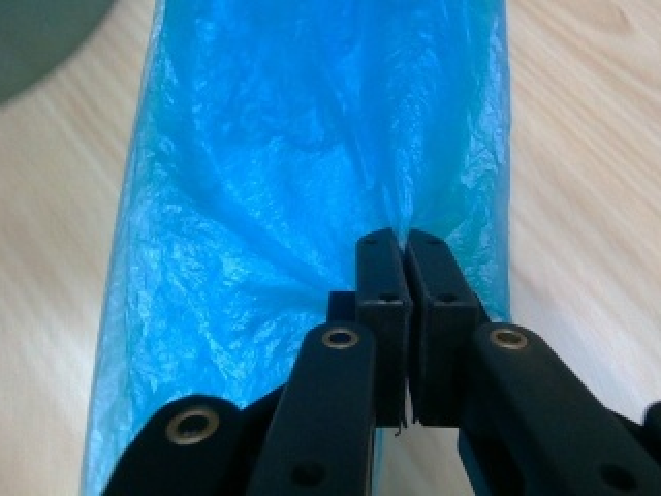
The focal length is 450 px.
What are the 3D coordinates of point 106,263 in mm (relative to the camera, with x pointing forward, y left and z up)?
(122, 59, -4)

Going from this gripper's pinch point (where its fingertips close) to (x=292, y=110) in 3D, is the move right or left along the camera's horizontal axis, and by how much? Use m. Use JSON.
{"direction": "left", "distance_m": 0.026}

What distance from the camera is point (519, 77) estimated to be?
0.478 ft

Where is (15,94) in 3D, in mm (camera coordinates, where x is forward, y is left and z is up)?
(143, 97, 48)

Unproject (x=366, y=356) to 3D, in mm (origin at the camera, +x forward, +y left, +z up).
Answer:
(68, -6, -16)

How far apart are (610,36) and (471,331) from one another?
140mm

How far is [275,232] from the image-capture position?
0.384ft

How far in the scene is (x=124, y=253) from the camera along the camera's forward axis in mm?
114

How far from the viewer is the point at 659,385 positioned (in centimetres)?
12.0

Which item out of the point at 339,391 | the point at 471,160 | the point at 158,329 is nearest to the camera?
the point at 339,391

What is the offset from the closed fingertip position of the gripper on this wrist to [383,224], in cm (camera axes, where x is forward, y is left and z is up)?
(0.6, 0.0, 1.3)

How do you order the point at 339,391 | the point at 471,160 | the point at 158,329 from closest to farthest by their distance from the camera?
the point at 339,391 → the point at 158,329 → the point at 471,160

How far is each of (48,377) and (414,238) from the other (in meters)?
0.100

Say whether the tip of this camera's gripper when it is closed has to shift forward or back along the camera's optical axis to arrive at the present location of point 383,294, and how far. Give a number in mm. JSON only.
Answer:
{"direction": "back", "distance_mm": 32}

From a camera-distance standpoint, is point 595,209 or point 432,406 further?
point 595,209

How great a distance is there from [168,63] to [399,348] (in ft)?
0.364

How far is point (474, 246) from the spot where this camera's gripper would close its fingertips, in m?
0.023

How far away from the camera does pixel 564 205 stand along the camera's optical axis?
0.441ft

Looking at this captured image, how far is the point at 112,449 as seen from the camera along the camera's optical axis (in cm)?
10.2

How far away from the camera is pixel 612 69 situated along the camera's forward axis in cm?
14.8

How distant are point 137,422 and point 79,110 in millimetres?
98

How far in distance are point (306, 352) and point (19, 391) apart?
0.306ft

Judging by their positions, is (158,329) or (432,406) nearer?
(432,406)

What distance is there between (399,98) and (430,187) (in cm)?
3.1

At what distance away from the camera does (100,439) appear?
0.108 meters

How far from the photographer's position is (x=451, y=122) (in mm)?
129

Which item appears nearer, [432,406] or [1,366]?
[432,406]
